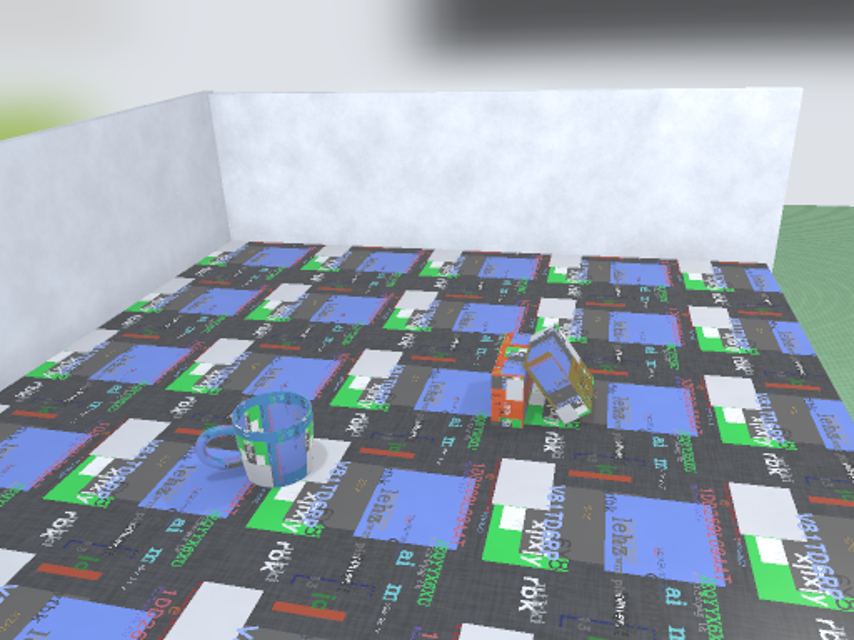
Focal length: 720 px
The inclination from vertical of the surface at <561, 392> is 0°.
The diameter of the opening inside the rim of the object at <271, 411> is 7.4 centimeters.
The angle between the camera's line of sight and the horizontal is 24°.
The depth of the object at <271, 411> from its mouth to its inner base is 6.4 centimeters.
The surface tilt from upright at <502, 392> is 0°.
